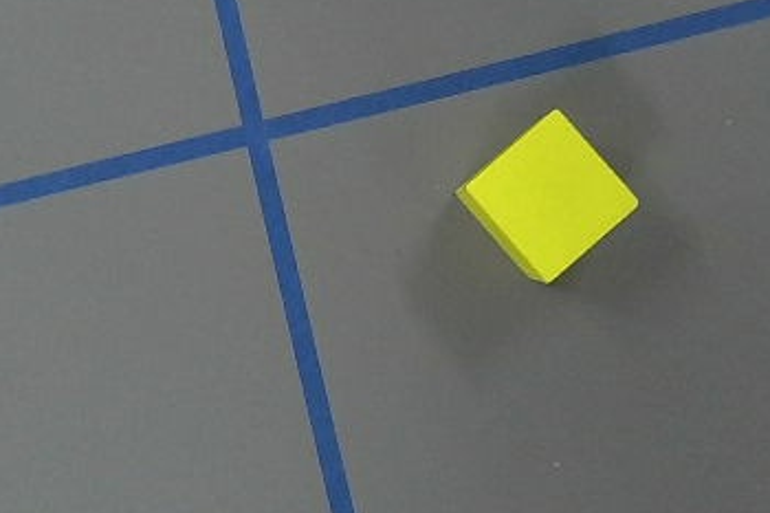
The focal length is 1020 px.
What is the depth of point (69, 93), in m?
0.479
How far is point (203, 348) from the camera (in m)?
0.463
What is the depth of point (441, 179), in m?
0.465
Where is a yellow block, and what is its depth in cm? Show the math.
Pixel: (551, 197)
Edges: (499, 241), (599, 154)
Span in the image = sqrt((599 - 499)^2 + (241 - 154)^2) = 133 px
True span: about 5.4 cm
Distance from the camera = focal length * true span / span in the image = 1020 * 5.4 / 133 = 41.4 cm
